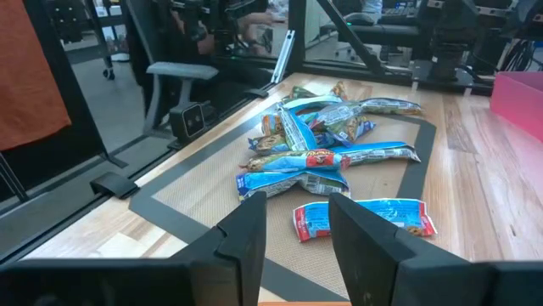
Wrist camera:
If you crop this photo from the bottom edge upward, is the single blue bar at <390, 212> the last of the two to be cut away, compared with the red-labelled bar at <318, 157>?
No
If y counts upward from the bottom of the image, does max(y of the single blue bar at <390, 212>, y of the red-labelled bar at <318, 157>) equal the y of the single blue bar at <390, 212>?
No
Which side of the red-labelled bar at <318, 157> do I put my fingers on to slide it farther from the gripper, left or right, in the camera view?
Left
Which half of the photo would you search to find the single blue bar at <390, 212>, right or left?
Right
